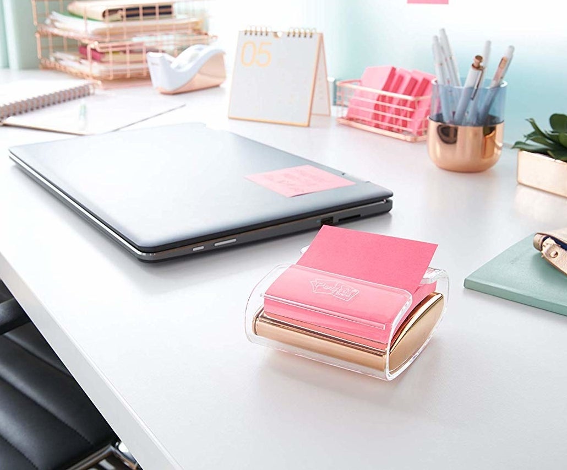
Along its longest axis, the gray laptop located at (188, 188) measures 0.33 m.
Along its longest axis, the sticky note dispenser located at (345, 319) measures 0.12 m.
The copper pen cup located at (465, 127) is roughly 0.09 m across.
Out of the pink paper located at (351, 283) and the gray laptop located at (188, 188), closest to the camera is the pink paper.
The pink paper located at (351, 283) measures 0.08 m across.
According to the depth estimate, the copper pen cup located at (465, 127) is 1.04 m from the camera.
